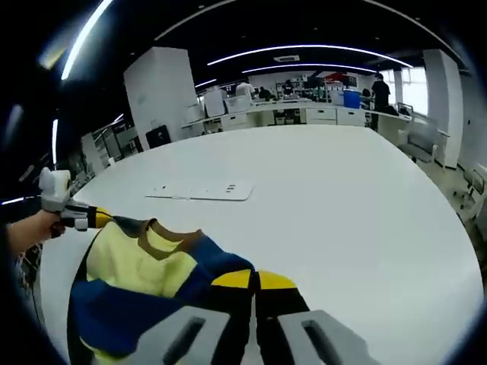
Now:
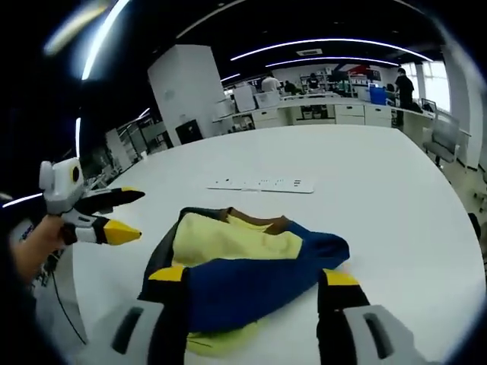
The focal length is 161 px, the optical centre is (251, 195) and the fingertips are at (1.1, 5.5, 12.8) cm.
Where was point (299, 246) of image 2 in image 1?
[188, 273]
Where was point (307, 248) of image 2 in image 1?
[202, 274]
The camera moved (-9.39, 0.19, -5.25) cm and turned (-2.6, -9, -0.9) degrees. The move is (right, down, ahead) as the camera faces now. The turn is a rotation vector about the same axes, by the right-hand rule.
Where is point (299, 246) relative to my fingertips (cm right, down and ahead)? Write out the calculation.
Match in image 1: (188, 273)
Lens distortion: too large to triangulate
Depth by eye: about 17.7 cm
Right of the camera: about 5.7 cm
Down from the camera: about 6.0 cm
From the fingertips = (right, down, depth) - fingertips = (5.7, 6.0, 17.7) - (1.1, 5.5, 12.8) = (4.6, 0.5, 4.9) cm
Would the fingertips close on that exact spot? no
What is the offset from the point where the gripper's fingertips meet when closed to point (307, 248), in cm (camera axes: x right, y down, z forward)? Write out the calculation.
Match in image 1: (202, 274)
Lens distortion: too large to triangulate
Depth by eye: about 18.0 cm
Right of the camera: about 6.8 cm
Down from the camera: about 6.4 cm
From the fingertips = (right, down, depth) - fingertips = (6.8, 6.4, 18.0) - (1.1, 5.5, 12.8) = (5.7, 0.9, 5.2) cm
Would the fingertips close on that exact spot? no
